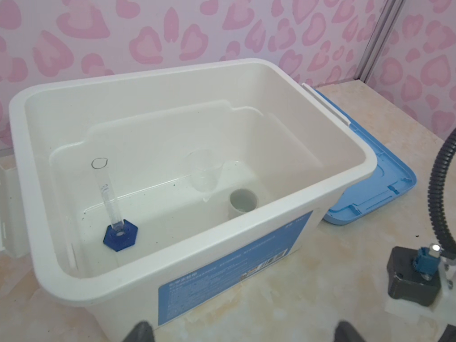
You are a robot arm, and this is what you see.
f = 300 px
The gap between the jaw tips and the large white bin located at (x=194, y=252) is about 122 mm.
